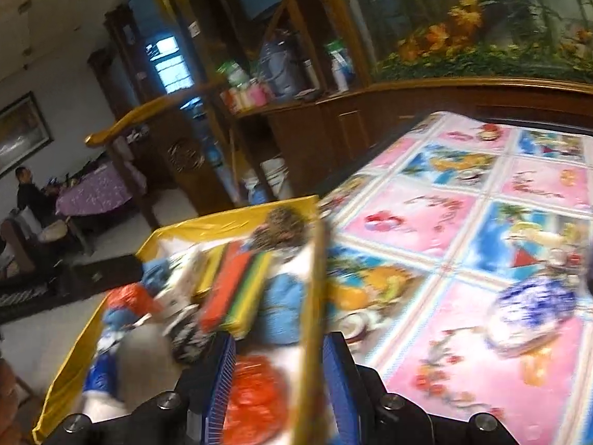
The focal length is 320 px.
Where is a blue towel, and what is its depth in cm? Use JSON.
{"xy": [280, 306], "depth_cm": 24.6}
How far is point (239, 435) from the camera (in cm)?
17.9
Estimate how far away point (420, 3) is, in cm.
91.8
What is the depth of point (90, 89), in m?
3.902
